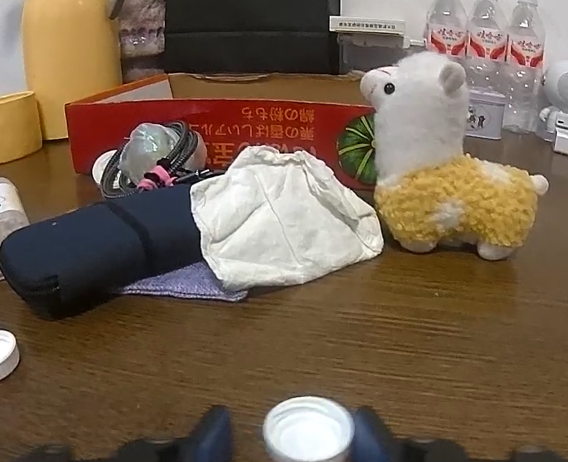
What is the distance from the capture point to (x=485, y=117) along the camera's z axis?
0.615 metres

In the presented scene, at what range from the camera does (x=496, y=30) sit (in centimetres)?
64.2

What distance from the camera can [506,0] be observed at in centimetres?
65.4

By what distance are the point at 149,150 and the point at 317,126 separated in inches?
5.21

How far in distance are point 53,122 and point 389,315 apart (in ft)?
1.800

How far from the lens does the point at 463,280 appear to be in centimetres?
26.6

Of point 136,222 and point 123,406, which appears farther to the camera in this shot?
point 136,222

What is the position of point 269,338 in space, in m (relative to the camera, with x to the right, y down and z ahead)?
(-0.006, 0.049, 0.218)

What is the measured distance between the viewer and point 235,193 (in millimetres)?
256

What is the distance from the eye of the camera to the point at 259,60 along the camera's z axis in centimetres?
68.3

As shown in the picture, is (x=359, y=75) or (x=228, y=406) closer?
(x=228, y=406)

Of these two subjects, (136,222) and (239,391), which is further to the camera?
(136,222)

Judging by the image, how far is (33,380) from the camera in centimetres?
18.8

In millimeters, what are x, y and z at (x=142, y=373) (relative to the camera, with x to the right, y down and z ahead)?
(-61, 59, 194)

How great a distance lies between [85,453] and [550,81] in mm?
748

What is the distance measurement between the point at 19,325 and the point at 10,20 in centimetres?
93.0

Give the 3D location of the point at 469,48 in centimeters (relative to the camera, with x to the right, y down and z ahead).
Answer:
(27.3, -28.2, 65.9)

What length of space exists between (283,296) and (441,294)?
0.282 ft

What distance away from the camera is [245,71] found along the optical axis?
695 millimetres

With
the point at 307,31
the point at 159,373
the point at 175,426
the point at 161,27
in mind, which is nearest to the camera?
the point at 175,426

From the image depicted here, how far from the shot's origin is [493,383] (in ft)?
0.613

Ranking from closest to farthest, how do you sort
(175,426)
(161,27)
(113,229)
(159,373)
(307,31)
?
(175,426), (159,373), (113,229), (307,31), (161,27)

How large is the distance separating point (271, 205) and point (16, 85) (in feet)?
3.040
